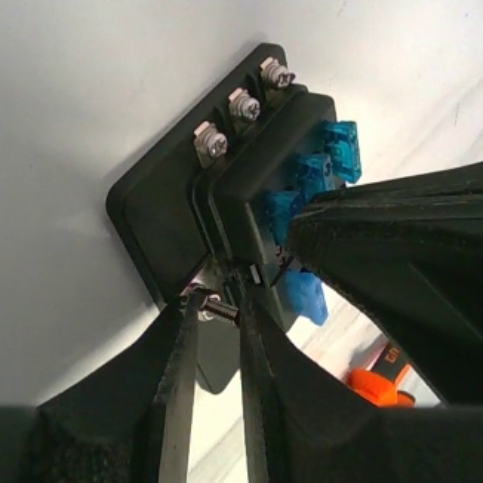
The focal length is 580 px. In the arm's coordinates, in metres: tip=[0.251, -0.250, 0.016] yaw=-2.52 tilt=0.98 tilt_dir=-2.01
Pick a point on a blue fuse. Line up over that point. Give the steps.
Blue fuse: at (304, 288)
Going straight down, the gripper lands at: (194, 301)
Error right in the picture ≈ 0.023 m
Error up in the picture ≈ 0.001 m
Picture right, in the arm's axes = (cos(yaw), sin(yaw)) = (cos(-2.52), sin(-2.52)) = (-0.813, -0.582)
Picture up, in the arm's axes = (-sin(yaw), cos(yaw)) = (0.582, -0.813)
Move = error right × picture right + error up × picture up = 0.023 × (-0.813, -0.582) + 0.001 × (0.582, -0.813) = (-0.018, -0.014) m
Goal = tip + move = (0.251, -0.250) + (-0.018, -0.014) = (0.233, -0.264) m
Length of the move = √((-0.018)² + (-0.014)²) = 0.023 m
Lined up to begin with (within 0.02 m)? 0.023 ≥ 0.02, so no
